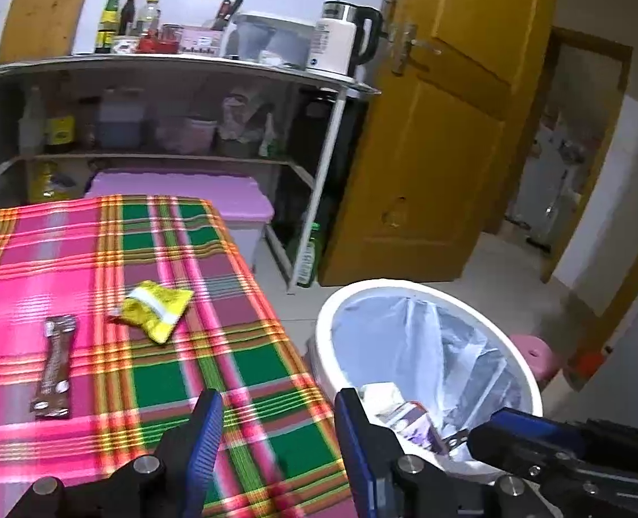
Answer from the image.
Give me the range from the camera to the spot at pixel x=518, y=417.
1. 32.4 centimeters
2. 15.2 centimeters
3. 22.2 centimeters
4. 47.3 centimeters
2
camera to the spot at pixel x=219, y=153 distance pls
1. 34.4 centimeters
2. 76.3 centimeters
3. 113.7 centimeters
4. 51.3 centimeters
3
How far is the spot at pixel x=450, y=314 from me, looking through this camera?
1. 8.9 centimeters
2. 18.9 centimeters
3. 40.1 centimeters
3
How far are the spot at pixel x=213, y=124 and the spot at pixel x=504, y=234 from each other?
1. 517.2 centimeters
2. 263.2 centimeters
2
